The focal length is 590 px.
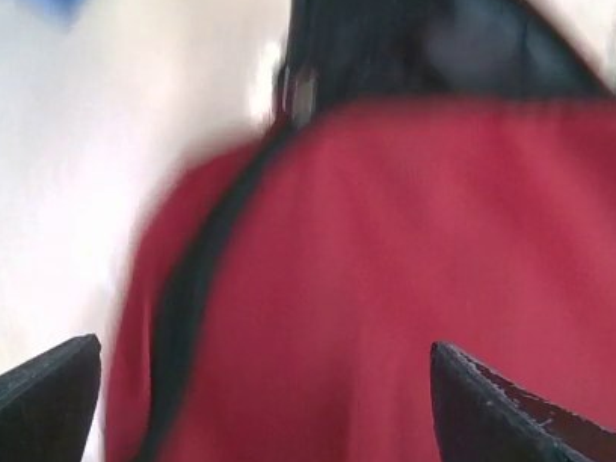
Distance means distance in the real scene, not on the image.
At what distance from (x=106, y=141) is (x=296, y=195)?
182 millimetres

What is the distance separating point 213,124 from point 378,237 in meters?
0.179

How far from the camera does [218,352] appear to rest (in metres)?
0.202

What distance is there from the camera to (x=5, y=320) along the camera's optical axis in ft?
1.059

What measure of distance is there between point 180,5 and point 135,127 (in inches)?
3.25

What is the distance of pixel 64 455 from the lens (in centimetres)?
12.3

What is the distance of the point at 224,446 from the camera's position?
199 millimetres

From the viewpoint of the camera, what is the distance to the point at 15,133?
0.343 meters

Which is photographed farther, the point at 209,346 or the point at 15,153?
the point at 15,153

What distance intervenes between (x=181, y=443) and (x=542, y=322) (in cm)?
13.4

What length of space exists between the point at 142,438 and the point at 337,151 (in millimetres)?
124

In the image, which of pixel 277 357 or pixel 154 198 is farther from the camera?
pixel 154 198

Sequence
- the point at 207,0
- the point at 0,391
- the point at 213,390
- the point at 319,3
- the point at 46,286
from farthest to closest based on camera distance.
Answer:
the point at 207,0 → the point at 46,286 → the point at 213,390 → the point at 319,3 → the point at 0,391

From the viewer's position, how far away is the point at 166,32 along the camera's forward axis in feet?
1.188

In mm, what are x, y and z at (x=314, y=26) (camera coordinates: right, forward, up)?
(2, 183, 62)

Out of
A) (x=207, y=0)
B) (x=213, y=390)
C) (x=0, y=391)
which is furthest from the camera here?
(x=207, y=0)

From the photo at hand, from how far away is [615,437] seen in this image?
91mm

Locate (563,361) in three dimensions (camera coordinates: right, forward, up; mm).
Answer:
(89, 203, -45)

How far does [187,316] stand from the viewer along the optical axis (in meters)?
0.205

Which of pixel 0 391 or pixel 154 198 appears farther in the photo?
pixel 154 198

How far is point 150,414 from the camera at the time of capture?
0.204m

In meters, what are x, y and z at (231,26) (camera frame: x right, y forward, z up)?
(-0.047, 0.366, 0.125)

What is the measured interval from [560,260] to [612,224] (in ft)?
0.079
